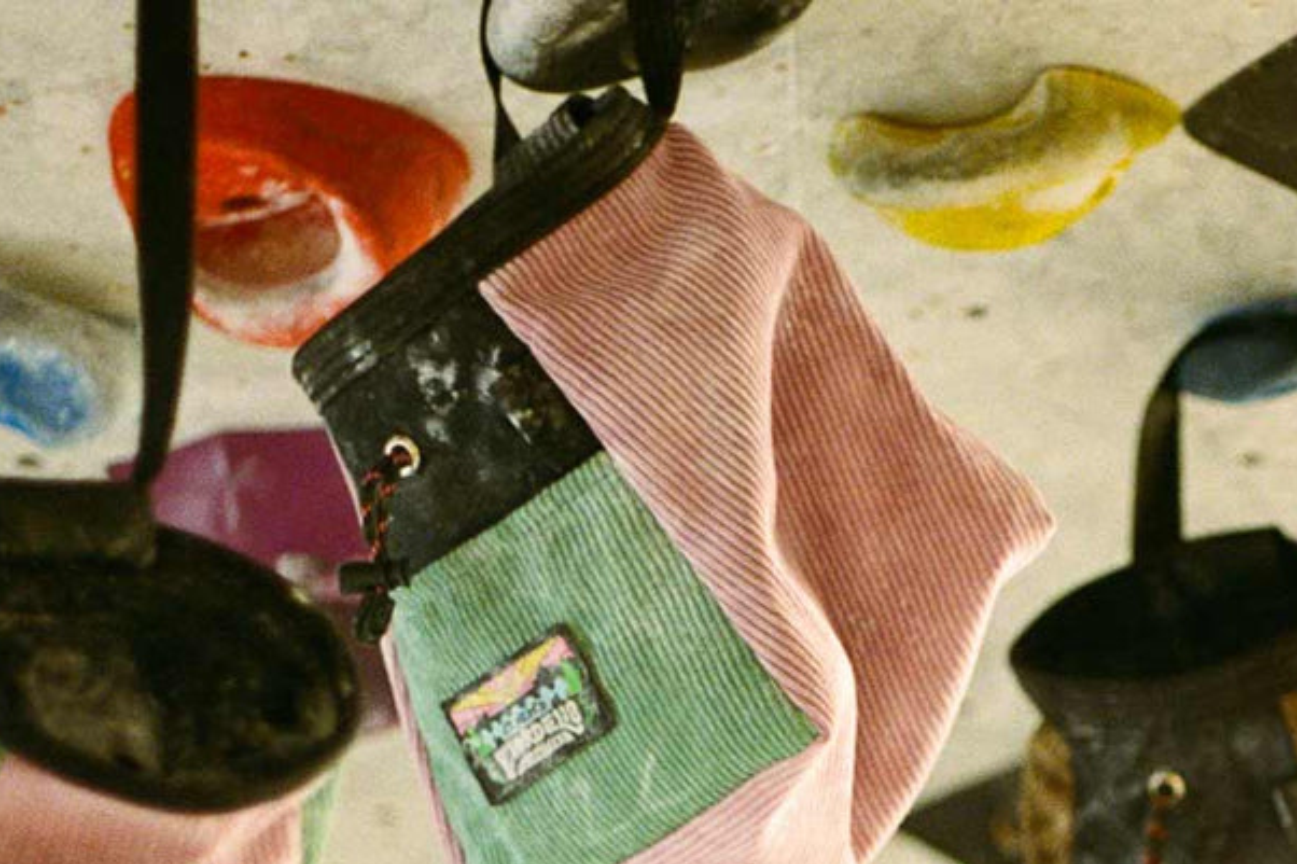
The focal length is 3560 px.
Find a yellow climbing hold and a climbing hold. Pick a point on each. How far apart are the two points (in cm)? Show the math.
Yellow climbing hold: pixel (1005, 162), depth: about 124.5 cm
Climbing hold: pixel (300, 199), depth: about 123.9 cm
Difference across the image: about 24.6 cm
Depth difference = 124.5 - 123.9 = 0.6 cm
Straight-line distance = sqrt(difference across the image^2 + depth difference^2) = sqrt(24.6^2 + 0.6^2) = 24.6 cm
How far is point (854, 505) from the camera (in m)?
1.076
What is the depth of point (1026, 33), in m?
1.206
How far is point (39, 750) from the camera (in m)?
1.063
